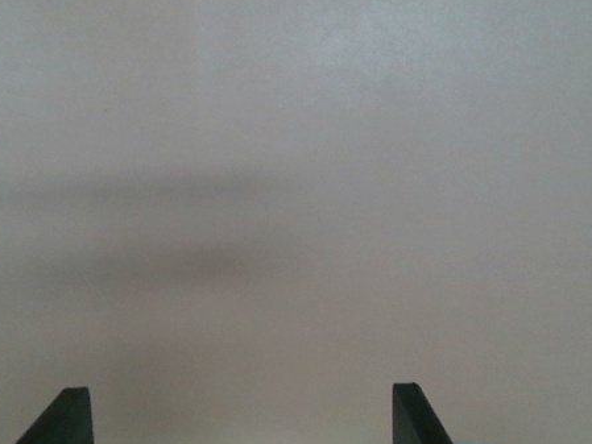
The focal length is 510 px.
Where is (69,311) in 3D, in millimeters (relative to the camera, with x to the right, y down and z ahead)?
(-297, 117, 659)

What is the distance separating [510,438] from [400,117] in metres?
0.46

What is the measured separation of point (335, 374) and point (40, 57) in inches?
21.28

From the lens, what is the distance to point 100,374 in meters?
0.68

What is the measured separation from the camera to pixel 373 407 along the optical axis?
27.36 inches

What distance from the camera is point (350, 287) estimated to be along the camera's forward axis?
2.147 ft

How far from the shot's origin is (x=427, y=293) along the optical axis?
657 millimetres

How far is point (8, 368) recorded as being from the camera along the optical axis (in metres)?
0.68

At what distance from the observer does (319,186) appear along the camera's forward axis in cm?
62.3

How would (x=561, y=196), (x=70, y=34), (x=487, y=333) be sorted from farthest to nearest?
(x=487, y=333) → (x=561, y=196) → (x=70, y=34)

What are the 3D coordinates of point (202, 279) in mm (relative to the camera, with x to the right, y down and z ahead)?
(-120, 74, 650)

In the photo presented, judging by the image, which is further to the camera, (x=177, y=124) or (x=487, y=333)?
(x=487, y=333)

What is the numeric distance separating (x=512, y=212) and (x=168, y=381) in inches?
19.44

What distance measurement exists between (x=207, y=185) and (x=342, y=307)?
23.1 cm

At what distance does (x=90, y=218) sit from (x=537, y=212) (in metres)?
0.55

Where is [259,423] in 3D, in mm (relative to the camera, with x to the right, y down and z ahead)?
(-51, 274, 699)

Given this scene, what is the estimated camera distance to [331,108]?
0.60 metres

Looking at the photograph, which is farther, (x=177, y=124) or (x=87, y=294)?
(x=87, y=294)

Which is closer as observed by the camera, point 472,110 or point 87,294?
point 472,110

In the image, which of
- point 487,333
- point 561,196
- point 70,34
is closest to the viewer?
point 70,34

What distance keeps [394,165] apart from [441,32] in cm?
16.0

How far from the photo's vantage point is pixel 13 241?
2.086ft

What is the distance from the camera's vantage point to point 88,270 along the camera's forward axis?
0.65 m
